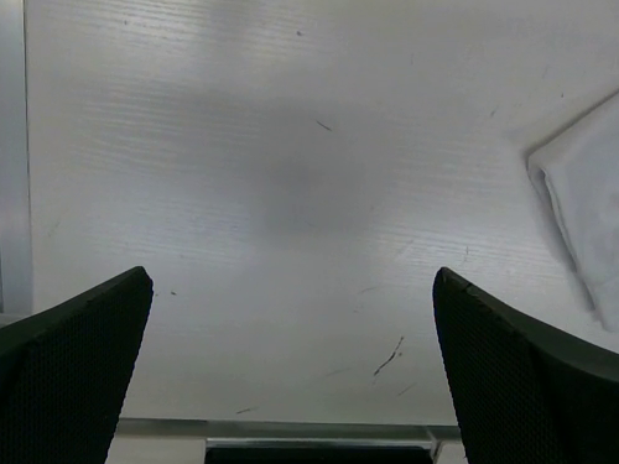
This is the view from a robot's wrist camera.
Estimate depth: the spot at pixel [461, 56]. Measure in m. 0.30
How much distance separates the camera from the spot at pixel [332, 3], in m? 0.28
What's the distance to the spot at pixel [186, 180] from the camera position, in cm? 31
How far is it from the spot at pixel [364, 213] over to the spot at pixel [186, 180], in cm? 12
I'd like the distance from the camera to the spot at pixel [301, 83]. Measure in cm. 30
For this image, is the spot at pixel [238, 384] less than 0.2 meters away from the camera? nope
